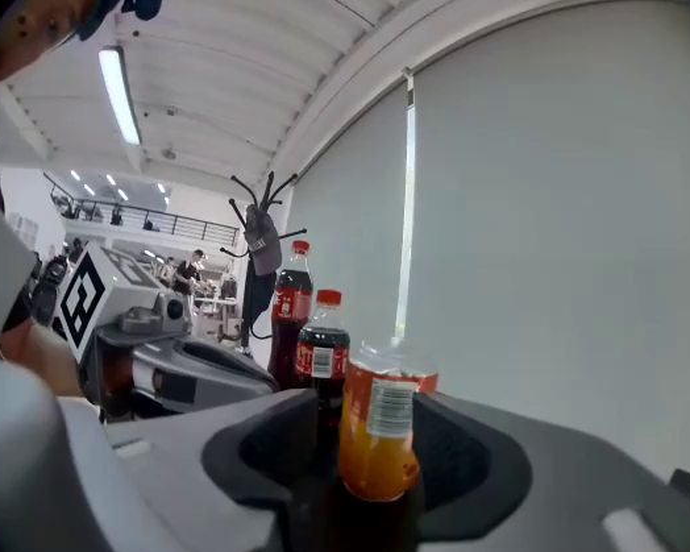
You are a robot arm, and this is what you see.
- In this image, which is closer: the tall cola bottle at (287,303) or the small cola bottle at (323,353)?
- the small cola bottle
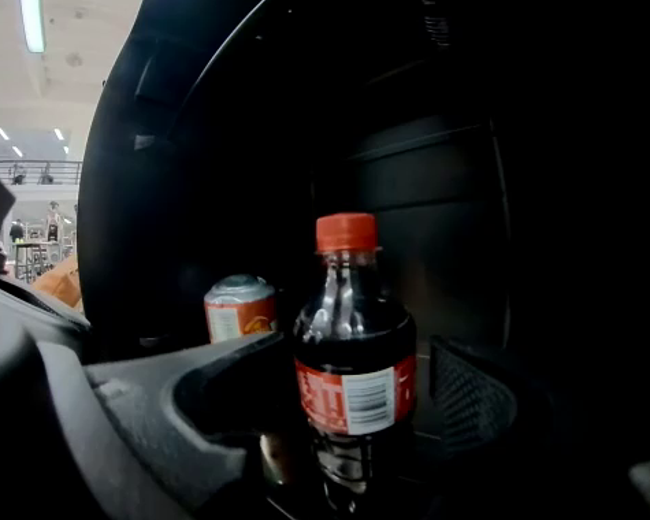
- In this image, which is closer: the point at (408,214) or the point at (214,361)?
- the point at (214,361)
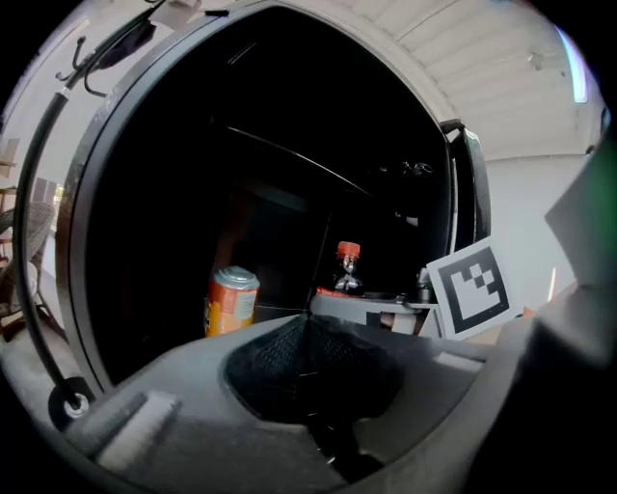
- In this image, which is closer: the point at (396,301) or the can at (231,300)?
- the point at (396,301)
